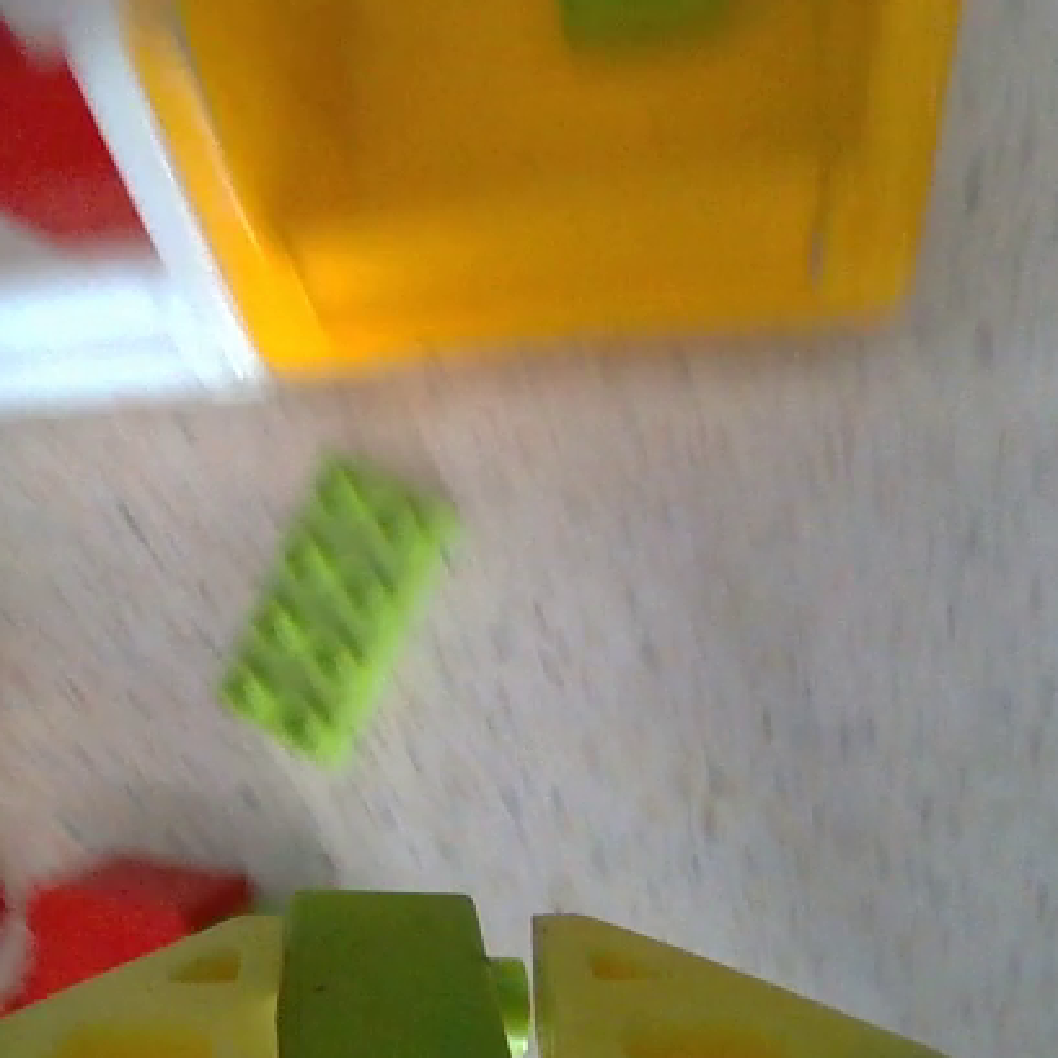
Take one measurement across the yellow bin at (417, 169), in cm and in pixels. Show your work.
True size ~ 12.1 cm
Opposite edges: (174, 168), (932, 168)
Size in the image = 932 - 174 = 758 px
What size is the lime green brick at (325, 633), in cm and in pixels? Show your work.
True size ~ 6.1 cm
Opposite edges: (277, 739), (395, 483)
Size in the image = sqrt((395 - 277)**2 + (739 - 483)**2) = 282 px
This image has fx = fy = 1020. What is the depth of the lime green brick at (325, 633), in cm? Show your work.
Distance from the camera = focal length * true size / size in the image = 1020 * 6.1 / 282 = 22.1 cm
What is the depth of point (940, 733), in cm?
19.4
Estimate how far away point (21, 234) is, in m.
0.257
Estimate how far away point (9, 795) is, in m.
0.259
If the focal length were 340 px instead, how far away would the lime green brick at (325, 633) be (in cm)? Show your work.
Distance from the camera = focal length * true size / size in the image = 340 * 6.1 / 282 = 7.4 cm
